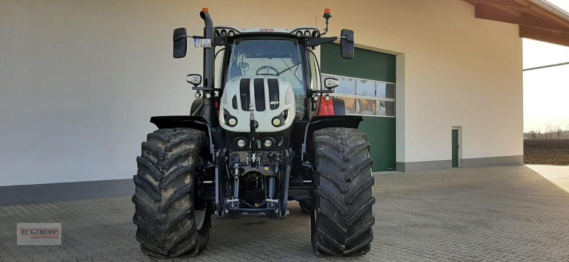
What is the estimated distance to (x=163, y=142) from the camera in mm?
3689

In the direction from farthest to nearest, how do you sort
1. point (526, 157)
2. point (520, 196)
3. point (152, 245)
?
point (526, 157), point (520, 196), point (152, 245)

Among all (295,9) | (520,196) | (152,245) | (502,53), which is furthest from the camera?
(502,53)

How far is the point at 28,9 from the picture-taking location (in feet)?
24.0

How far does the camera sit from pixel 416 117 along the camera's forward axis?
1420 centimetres

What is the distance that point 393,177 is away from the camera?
40.0 ft

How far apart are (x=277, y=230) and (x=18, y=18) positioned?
6.22m

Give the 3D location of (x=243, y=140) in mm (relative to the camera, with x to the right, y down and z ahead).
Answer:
(-402, 98, 3848)

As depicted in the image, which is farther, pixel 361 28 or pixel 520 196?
pixel 361 28

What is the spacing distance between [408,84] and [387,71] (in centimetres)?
89

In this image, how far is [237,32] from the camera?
179 inches

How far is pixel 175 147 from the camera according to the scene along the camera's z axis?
143 inches

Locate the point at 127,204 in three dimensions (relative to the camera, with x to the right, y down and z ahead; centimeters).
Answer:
(-291, 135, 729)

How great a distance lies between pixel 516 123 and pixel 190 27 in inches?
635

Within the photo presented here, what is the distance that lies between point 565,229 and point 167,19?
27.0 feet

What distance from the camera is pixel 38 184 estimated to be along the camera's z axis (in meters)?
7.44

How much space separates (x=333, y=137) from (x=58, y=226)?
4167 millimetres

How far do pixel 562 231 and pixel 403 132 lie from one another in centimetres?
870

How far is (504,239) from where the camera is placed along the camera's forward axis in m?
4.83

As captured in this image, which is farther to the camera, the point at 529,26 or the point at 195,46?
the point at 529,26

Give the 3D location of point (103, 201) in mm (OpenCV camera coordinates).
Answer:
(-3453, 1355, 7523)

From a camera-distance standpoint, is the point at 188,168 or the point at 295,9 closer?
the point at 188,168

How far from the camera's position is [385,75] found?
13977 mm
